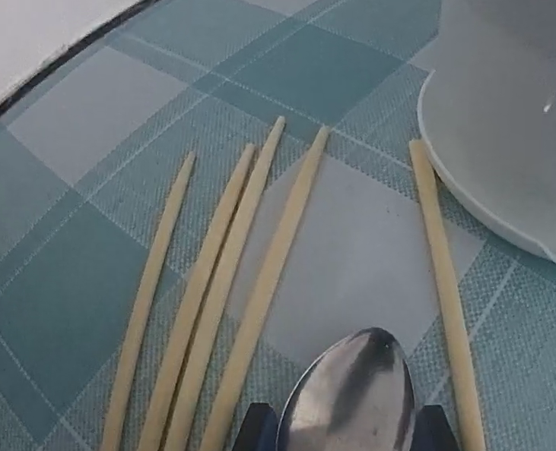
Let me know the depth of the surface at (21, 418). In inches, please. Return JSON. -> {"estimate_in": 5.1}
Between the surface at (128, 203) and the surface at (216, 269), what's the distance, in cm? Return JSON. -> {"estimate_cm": 5.0}
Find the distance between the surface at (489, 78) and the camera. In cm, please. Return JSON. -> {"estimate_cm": 10.9}
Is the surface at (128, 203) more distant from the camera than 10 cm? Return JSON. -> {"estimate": true}
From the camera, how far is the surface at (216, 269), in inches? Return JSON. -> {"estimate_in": 5.9}
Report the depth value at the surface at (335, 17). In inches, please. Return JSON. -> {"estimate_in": 9.2}
